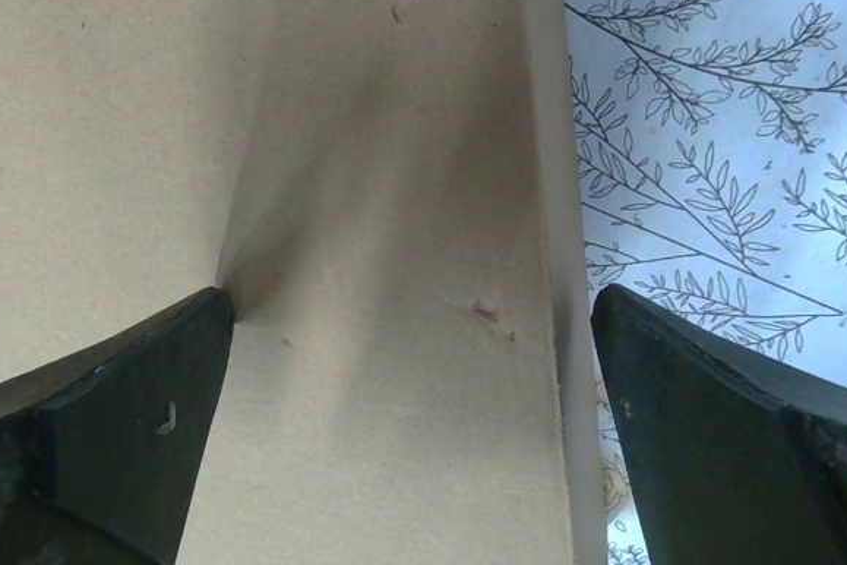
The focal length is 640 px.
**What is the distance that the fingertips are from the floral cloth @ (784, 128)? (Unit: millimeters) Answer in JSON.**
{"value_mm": 102}

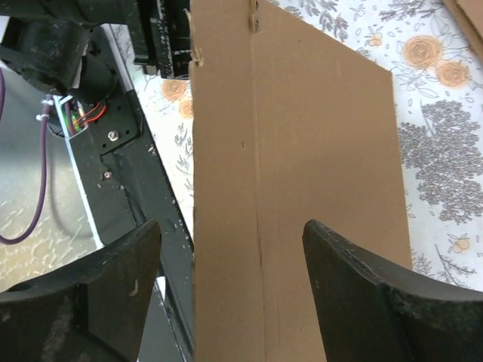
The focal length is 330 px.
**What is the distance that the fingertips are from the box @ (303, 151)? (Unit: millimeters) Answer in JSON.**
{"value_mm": 82}

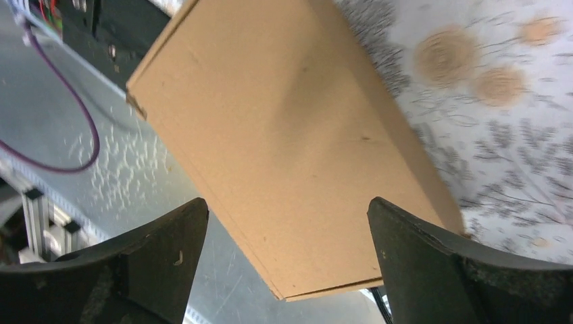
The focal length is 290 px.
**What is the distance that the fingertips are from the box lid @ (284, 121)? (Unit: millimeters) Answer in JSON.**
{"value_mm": 82}

